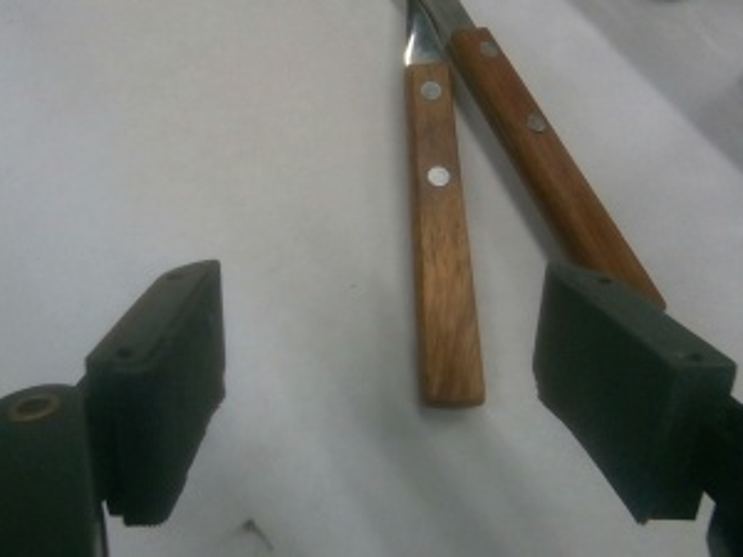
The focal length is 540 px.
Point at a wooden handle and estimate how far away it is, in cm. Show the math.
Position in the image: (585, 228)
Endpoints: (530, 189), (573, 161)
Apparent span = √((573 − 530)² + (189 − 161)²) = 51 px
True span ≈ 1.4 cm
Depth = focal length × true span / apparent span = 540 × 1.4 / 51 = 14.8 cm
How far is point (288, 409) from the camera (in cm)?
14.3
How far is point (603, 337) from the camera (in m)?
0.078
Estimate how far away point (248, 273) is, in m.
0.154
